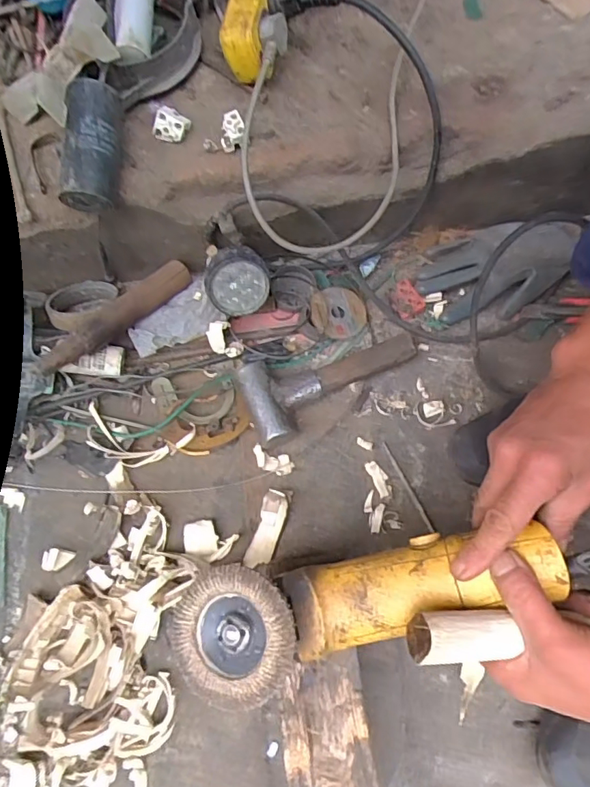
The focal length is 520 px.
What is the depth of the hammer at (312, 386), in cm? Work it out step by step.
Edges: (247, 409), (413, 339)
True size parallel to the image plane ≈ 19.8 cm
Size in the image = sqrt((413 - 247)^2 + (409 - 339)^2) = 180 px
Distance from the camera = focal length * true size / size in the image = 520 * 19.8 / 180 = 57.2 cm
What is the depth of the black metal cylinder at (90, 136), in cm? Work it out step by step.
Edges: (98, 79), (87, 212)
True size parallel to the image plane ≈ 12.3 cm
Size in the image = sqrt((98 - 87)^2 + (212 - 79)^2) = 133 px
Distance from the camera = focal length * true size / size in the image = 520 * 12.3 / 133 = 48.1 cm
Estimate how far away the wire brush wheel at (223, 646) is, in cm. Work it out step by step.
Edges: (231, 564), (231, 709)
True size parallel to the image plane ≈ 10.7 cm
Size in the image = 709 - 564 = 145 px
Distance from the camera = focal length * true size / size in the image = 520 * 10.7 / 145 = 38.4 cm
